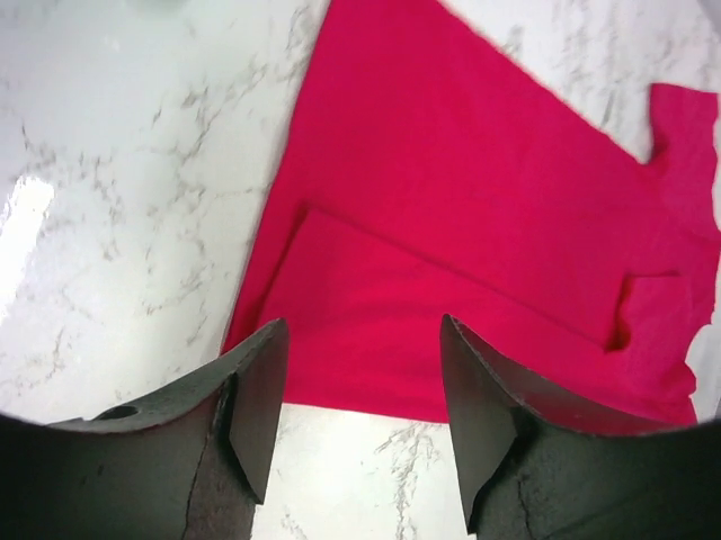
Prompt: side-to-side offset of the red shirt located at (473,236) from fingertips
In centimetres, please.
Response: Should be 9.6 centimetres to the right.

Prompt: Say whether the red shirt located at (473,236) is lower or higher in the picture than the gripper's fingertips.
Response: The red shirt located at (473,236) is higher in the picture.

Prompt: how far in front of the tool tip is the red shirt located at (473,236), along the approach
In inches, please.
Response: I'd say 7.4 inches.

